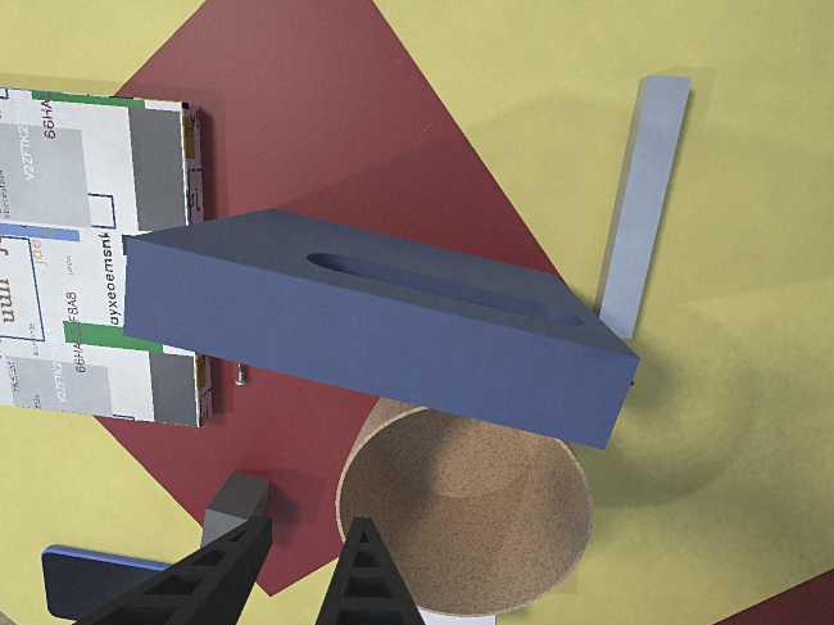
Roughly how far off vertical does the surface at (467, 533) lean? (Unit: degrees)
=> 7
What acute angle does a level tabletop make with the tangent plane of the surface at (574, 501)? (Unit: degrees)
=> 87
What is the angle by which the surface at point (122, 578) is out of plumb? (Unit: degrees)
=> 90
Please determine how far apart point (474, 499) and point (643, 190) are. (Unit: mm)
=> 244
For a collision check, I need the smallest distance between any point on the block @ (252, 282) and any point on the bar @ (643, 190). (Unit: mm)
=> 29
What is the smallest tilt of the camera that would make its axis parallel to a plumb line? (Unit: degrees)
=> 16
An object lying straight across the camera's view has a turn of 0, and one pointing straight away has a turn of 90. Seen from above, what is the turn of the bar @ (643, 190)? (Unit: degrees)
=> 85
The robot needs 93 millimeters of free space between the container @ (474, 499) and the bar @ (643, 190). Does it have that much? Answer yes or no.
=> no
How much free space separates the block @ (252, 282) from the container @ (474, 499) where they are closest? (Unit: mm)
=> 17
